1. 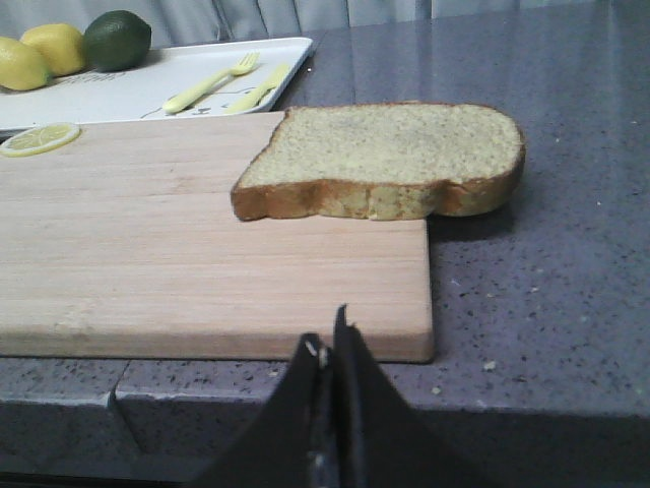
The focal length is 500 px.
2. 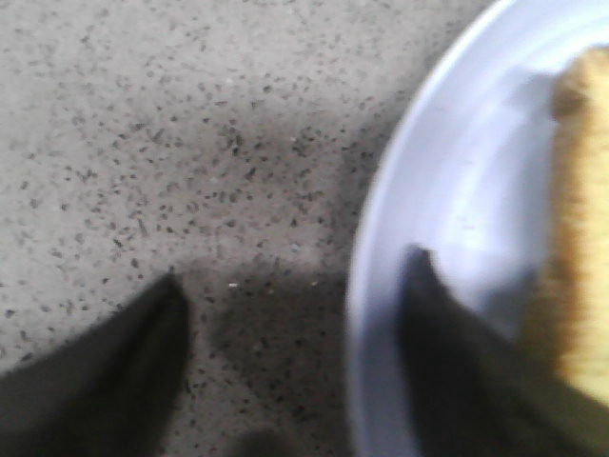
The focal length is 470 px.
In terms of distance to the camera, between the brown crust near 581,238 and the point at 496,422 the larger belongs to the brown crust near 581,238.
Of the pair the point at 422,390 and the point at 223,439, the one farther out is the point at 223,439.
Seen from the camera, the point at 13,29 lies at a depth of 14.4 centimetres.
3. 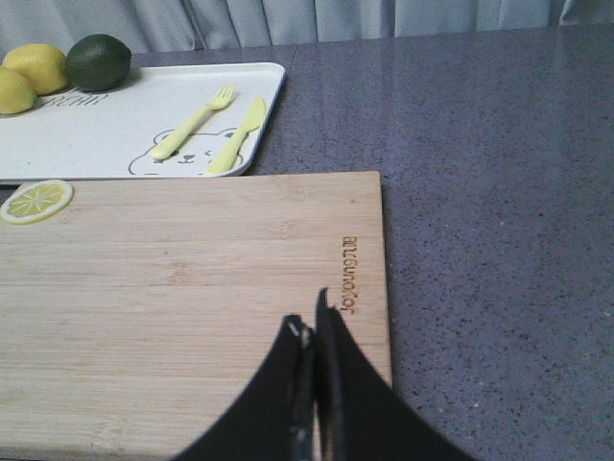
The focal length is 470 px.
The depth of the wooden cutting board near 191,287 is 31.6 centimetres.
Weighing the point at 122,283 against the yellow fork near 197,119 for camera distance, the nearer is the point at 122,283.
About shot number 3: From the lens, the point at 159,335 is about 28.8 centimetres away.
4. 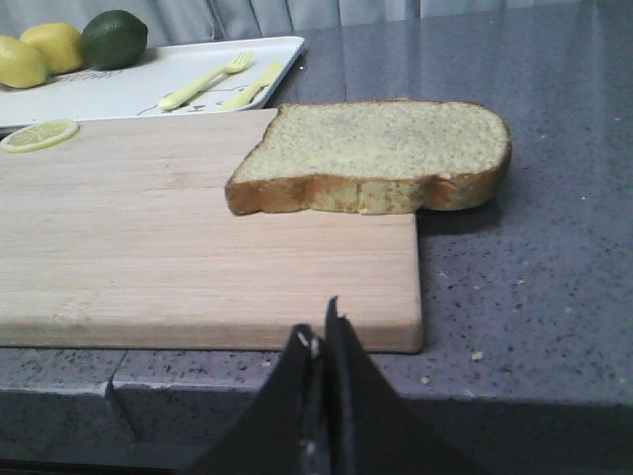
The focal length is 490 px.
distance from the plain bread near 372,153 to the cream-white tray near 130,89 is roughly 38.1 centimetres
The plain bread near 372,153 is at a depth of 26.0 centimetres.
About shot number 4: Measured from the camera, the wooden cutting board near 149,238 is 24.8 centimetres away.
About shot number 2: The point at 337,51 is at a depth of 14.8 centimetres.
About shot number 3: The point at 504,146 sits 44.0 centimetres from the camera.
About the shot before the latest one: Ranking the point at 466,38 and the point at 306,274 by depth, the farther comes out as the point at 466,38.
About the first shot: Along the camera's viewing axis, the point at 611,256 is 22.3 centimetres out.
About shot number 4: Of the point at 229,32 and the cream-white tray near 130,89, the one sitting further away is the point at 229,32.
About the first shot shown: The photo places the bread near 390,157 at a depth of 26.0 centimetres.
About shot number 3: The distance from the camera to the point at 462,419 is 24.6 centimetres.
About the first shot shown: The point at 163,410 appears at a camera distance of 19.0 centimetres.
